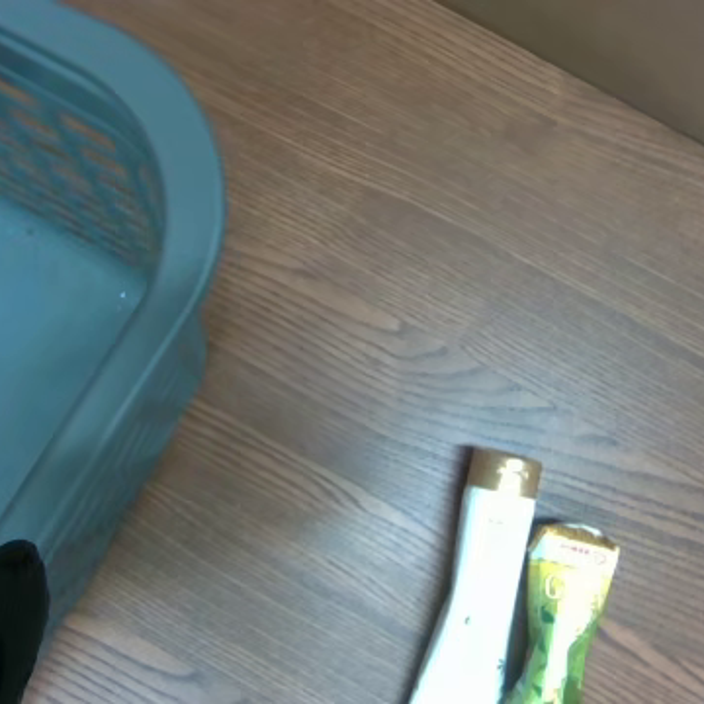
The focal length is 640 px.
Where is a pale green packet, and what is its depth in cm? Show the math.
Pixel: (572, 556)
Endpoints: (527, 612), (597, 622)
Apparent size = sqrt((597 - 527)**2 + (622 - 612)**2) = 71 px
Actual size ~ 4.5 cm
Depth = focal length * actual size / apparent size = 640 * 4.5 / 71 = 40.6 cm
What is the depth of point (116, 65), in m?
0.201
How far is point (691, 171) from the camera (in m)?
0.512
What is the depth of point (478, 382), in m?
0.474
